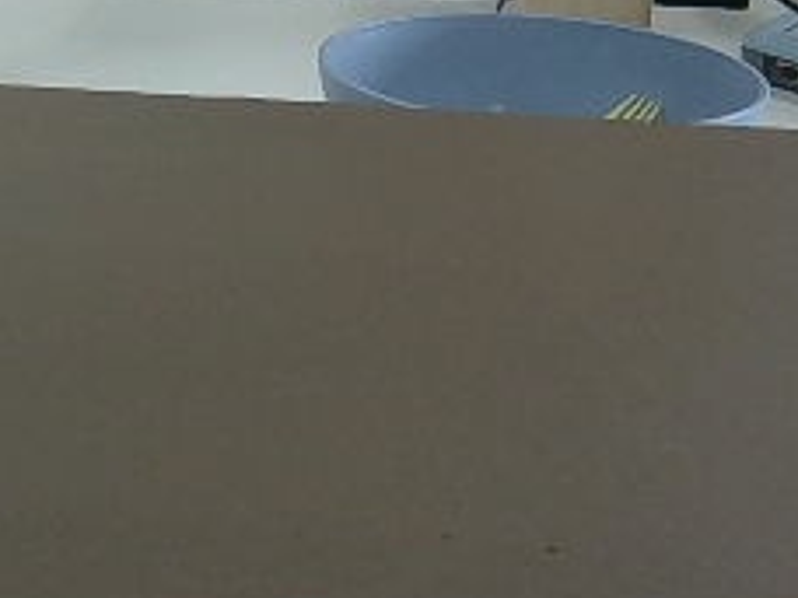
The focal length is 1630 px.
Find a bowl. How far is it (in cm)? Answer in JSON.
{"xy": [477, 61], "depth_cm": 80.4}
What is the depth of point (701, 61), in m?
0.77
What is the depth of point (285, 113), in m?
0.62
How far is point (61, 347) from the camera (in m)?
0.42
